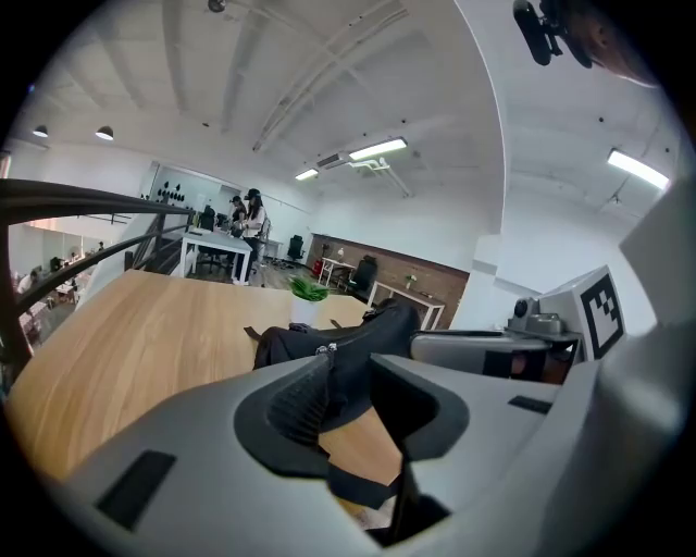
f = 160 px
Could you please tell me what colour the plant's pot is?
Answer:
The plant's pot is white.
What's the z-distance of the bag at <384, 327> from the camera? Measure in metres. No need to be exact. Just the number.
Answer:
0.3
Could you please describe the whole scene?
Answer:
This is a wide, fisheye view of a bright, open room with white walls and a white ceiling, seen past a grey gripper with black jaws. A wooden tabletop in front holds a black fabric item and a small potted plant. Further back there are tables, office chairs and people near a dark railing.
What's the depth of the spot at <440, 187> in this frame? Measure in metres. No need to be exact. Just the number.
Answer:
2.9
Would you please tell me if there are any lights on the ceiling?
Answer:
Yes, there are lights on the ceiling.
